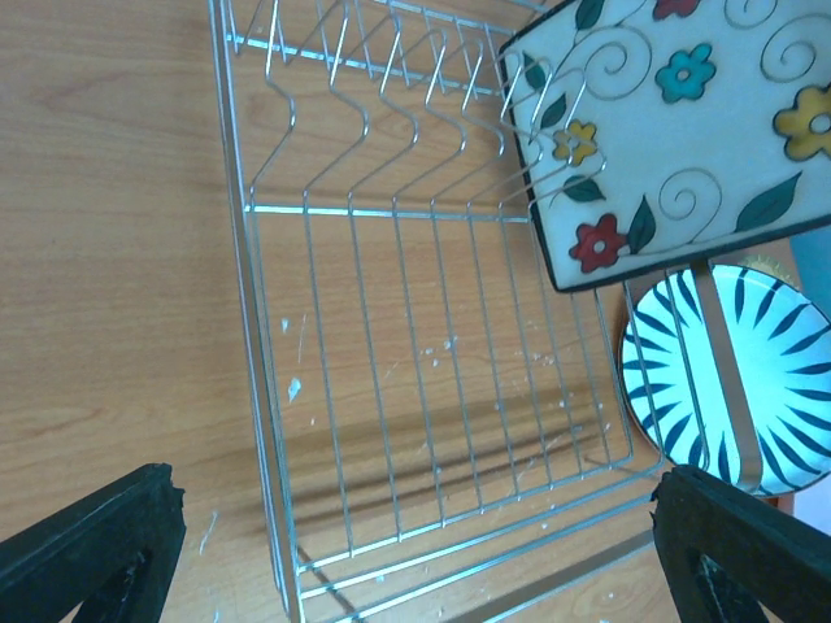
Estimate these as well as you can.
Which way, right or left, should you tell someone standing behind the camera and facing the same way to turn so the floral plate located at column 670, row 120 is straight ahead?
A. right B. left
A.

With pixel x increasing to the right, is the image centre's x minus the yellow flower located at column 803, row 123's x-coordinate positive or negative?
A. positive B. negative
B.

